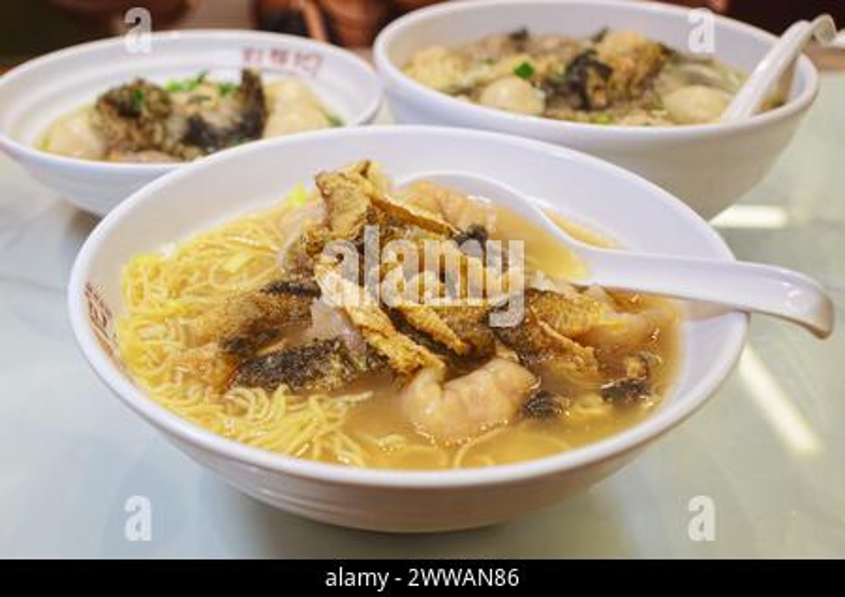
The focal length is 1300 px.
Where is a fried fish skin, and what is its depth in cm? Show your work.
Pixel: (301, 368)
Edges: (233, 376), (359, 363)
Size in the image = sqrt((359 - 233)^2 + (376 - 363)^2) = 127 px
True size: about 3.7 cm
Distance from the camera = focal length * true size / size in the image = 1300 * 3.7 / 127 = 37.9 cm
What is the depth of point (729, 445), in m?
0.41
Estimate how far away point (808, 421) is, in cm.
42.2
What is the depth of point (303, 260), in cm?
41.8
